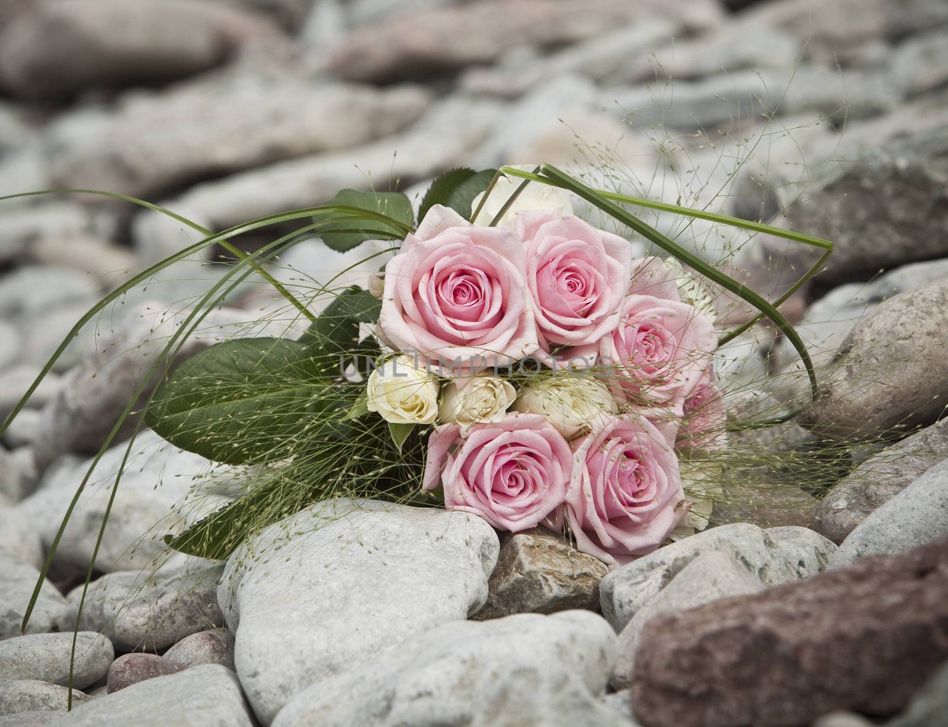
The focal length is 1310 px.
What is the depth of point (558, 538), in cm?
67.6
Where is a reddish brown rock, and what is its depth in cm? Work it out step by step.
Position in the image: (138, 670)
Edges: (107, 678), (185, 665)
Size in pixels = sqrt((185 - 107)**2 + (678 - 665)**2) = 79 px
Physical size ~ 4.0 cm
Depth = focal length * physical size / size in pixels = 1310 * 4.0 / 79 = 66.3 cm
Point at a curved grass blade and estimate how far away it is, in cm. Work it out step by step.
Position in the image: (159, 358)
Edges: (23, 628), (282, 213)
Size in pixels = sqrt((282 - 23)**2 + (628 - 213)**2) = 489 px
Physical size ~ 22.4 cm
Depth = focal length * physical size / size in pixels = 1310 * 22.4 / 489 = 60.0 cm
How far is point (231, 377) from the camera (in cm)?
69.8
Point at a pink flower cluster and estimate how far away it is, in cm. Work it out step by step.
Position in the image: (561, 320)
Edges: (439, 207), (669, 531)
Size in pixels = sqrt((669 - 439)**2 + (531 - 207)**2) = 397 px
Physical size ~ 19.9 cm
Depth = focal length * physical size / size in pixels = 1310 * 19.9 / 397 = 65.7 cm
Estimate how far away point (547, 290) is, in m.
0.646
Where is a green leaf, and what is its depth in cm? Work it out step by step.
Position in the image: (244, 401)
Edges: (145, 420), (331, 384)
Size in pixels = sqrt((331 - 145)**2 + (420 - 384)**2) = 189 px
Physical size ~ 10.0 cm
Depth = focal length * physical size / size in pixels = 1310 * 10.0 / 189 = 69.3 cm
